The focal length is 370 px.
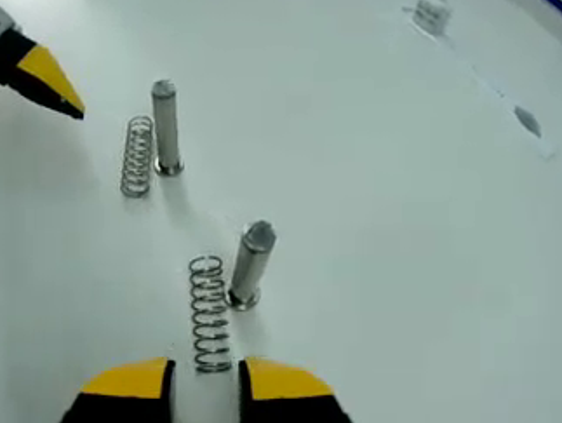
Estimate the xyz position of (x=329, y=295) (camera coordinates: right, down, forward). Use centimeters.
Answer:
(2.5, 4.1, 17.9)

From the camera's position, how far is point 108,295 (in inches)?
6.10

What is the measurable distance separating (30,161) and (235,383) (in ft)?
0.578

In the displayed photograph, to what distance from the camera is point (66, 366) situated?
0.431ft

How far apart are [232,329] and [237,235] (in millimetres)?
50

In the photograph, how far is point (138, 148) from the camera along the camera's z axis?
0.665ft

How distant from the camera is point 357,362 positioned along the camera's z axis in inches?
6.36

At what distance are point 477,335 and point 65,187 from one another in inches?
9.86

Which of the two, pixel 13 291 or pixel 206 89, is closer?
pixel 13 291

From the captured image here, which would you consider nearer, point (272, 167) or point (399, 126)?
point (272, 167)

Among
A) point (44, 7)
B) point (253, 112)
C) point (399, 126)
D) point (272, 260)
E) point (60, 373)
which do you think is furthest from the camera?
point (44, 7)

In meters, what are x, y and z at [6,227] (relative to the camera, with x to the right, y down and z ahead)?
(-0.148, 0.011, 0.159)

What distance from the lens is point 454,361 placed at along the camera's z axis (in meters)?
0.169

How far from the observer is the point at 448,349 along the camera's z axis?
17.3 centimetres

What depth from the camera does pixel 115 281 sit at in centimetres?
15.9

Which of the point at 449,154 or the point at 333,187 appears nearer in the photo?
the point at 333,187

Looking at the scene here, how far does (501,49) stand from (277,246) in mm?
483

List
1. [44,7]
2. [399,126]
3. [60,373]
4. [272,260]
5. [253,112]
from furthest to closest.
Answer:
[44,7] > [399,126] > [253,112] > [272,260] > [60,373]

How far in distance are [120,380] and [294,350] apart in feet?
0.307

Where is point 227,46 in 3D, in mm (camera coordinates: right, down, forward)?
(-42, -140, 287)

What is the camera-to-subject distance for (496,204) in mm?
241

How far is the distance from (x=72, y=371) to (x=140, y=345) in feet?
0.111

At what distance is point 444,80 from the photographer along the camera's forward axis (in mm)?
325
